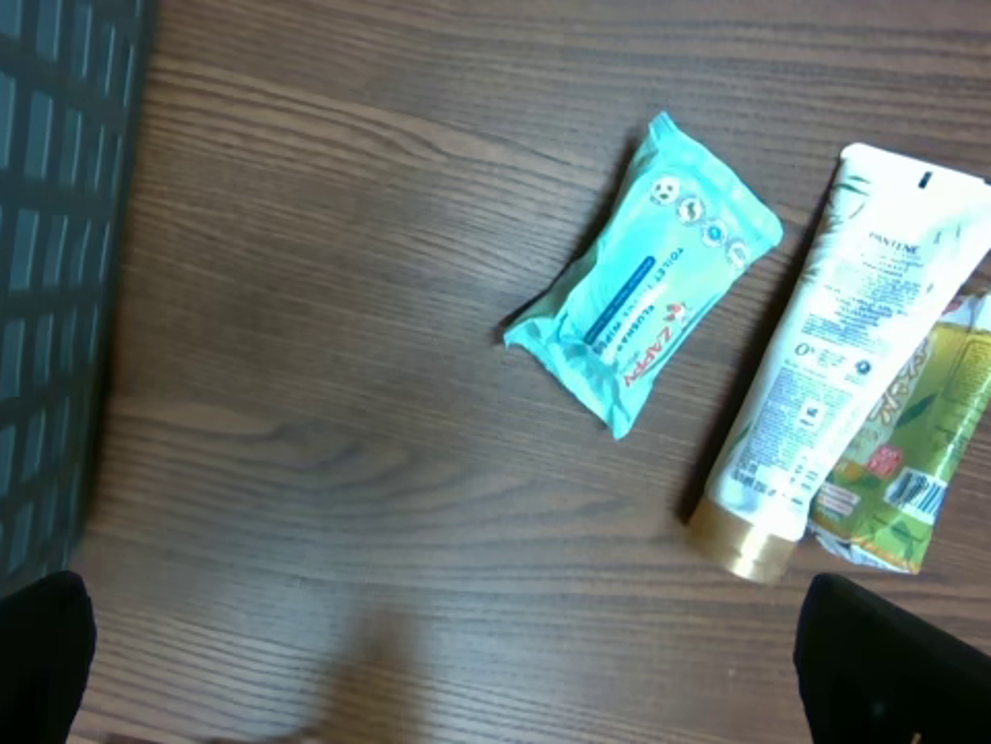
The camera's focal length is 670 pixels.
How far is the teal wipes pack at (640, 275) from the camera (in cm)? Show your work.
True size ~ 12.3 cm
Edges: (560, 377), (727, 166)
Size in the image = sqrt((727 - 560)**2 + (377 - 166)**2) = 269 px
Depth = focal length * true size / size in the image = 670 * 12.3 / 269 = 30.6 cm
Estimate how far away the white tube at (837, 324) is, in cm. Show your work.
True size ~ 21.0 cm
Edges: (694, 542), (941, 167)
Size in the image = sqrt((941 - 694)**2 + (542 - 167)**2) = 449 px
Depth = focal length * true size / size in the image = 670 * 21.0 / 449 = 31.3 cm
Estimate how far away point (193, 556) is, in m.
0.360
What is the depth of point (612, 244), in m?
0.305
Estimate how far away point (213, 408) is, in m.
0.348
